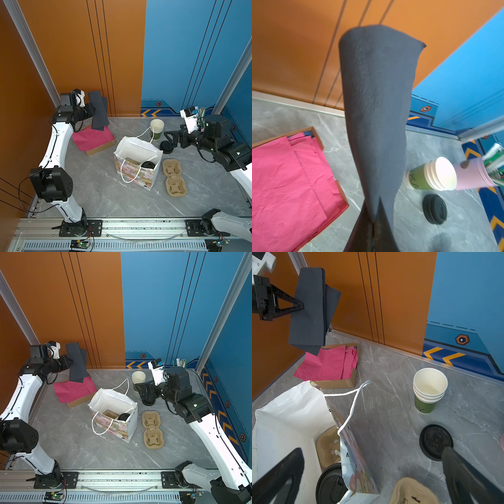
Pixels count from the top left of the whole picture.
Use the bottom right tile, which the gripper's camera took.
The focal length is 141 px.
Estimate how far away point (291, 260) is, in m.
0.644
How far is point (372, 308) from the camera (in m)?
0.639
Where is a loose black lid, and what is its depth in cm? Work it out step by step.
Pixel: (435, 442)
Endpoints: (424, 454), (445, 429)
Size in the image = √((445 − 424)² + (454 − 429)²) = 33 px
Actual size ≈ 9.0 cm
Depth = focal length × actual size / size in the image = 141 × 9.0 / 33 = 38.5 cm
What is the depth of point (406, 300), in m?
0.531
